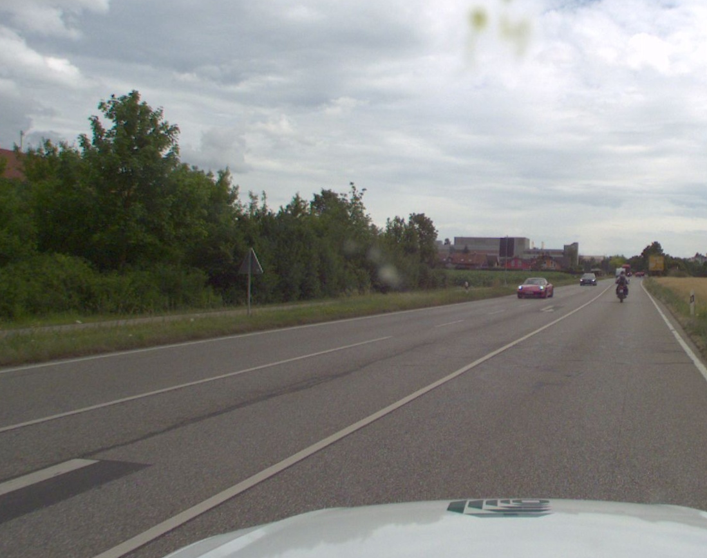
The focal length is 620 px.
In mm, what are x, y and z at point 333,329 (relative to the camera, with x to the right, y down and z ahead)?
(-393, 1320, 17153)

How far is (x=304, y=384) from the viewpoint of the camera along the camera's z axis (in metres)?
8.87

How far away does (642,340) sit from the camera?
43.4ft

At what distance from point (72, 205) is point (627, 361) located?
21.7 metres

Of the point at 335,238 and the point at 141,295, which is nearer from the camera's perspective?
the point at 141,295

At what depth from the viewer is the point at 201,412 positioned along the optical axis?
730 cm

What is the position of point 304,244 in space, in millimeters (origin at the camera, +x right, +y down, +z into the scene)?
(-2272, -1850, 34816)

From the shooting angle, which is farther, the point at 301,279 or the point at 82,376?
the point at 301,279

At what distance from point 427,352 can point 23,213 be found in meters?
18.2

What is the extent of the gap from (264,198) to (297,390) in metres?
30.4

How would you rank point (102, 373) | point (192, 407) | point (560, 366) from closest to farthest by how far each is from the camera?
point (192, 407)
point (560, 366)
point (102, 373)

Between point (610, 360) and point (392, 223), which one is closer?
point (610, 360)

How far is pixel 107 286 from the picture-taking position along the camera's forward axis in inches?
916

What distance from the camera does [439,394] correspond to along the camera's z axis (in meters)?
7.96

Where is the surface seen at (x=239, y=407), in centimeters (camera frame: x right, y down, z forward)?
(-119, 142, 752)

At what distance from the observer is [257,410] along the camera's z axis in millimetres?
7259

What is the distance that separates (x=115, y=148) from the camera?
25.2 m

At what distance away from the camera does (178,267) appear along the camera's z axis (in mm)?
26239

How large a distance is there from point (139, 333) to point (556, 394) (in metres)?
9.41

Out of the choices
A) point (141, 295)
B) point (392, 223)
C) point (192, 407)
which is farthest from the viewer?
point (392, 223)

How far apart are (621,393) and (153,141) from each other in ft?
76.3

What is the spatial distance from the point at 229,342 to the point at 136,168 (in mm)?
13346

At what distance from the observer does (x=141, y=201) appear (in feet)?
85.2
